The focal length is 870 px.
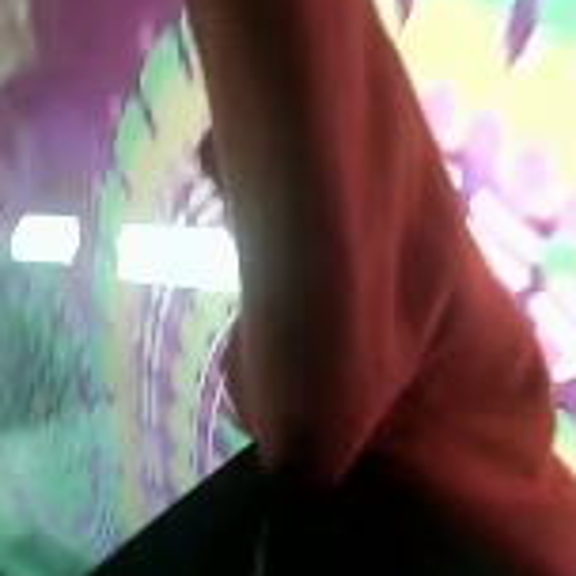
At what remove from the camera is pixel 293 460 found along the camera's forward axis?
132mm

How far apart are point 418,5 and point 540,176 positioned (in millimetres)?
85

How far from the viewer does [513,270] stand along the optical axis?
1.086ft

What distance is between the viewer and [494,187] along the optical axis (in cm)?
33.1

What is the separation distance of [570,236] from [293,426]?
207mm

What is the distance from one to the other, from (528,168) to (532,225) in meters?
0.021

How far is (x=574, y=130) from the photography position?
0.302 metres

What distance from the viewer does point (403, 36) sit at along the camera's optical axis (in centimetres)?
35.3

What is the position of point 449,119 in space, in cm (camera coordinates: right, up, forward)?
(6.2, 6.5, 34.2)

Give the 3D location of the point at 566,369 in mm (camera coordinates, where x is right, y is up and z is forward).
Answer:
(103, -30, 321)

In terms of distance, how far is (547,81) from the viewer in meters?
0.307

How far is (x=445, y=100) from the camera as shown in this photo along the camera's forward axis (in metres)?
0.342

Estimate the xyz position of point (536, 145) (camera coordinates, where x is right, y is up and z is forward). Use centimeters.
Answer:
(8.9, 5.1, 31.5)

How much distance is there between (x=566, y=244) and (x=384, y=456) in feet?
0.611

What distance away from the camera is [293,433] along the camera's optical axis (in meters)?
0.132

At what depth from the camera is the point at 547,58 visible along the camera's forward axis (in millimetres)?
306
